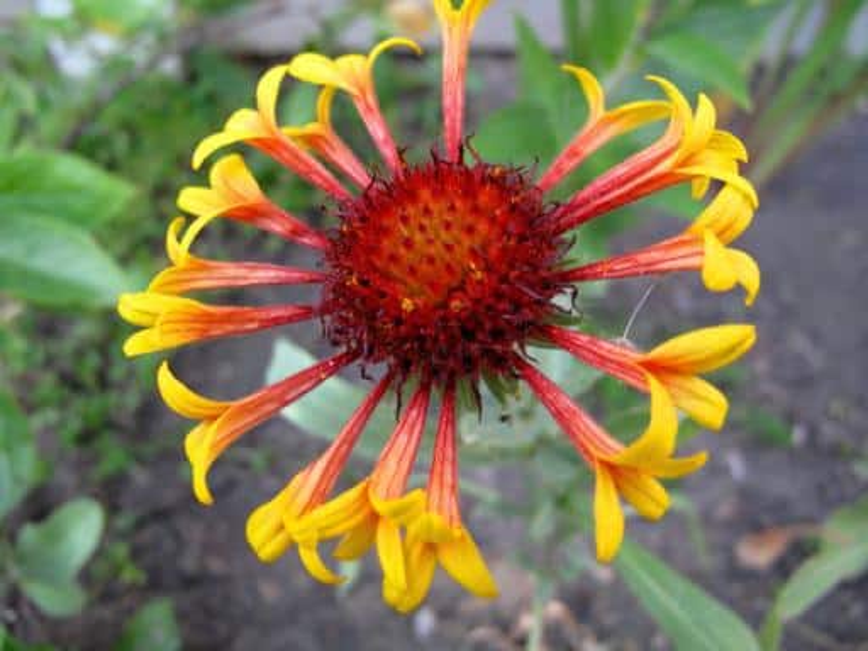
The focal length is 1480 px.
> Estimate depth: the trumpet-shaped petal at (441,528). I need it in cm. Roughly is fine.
I'd estimate 14 centimetres.
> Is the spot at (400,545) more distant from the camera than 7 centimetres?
Yes
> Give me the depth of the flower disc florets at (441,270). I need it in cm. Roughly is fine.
That's 17 centimetres.
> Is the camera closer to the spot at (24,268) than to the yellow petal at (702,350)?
No
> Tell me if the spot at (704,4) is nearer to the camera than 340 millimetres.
Yes
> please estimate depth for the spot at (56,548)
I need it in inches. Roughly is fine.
The depth is 9 inches.
